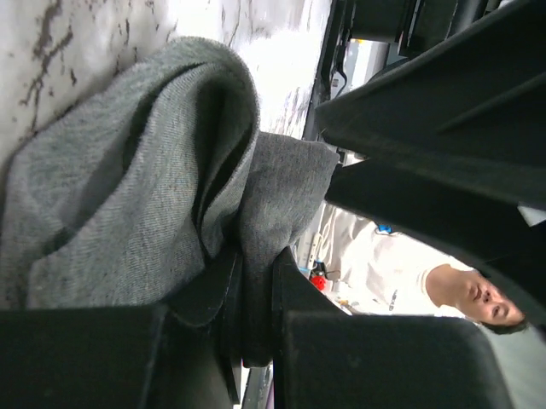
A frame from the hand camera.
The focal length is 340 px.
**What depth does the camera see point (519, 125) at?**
9.0 cm

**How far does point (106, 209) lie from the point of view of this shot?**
6.1 cm

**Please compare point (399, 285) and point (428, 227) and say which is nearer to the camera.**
Point (428, 227)

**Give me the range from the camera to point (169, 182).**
8.2 cm

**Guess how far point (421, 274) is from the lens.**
114.6 cm

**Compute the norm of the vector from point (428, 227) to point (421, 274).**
111.6 cm

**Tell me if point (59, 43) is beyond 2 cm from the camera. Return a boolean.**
True

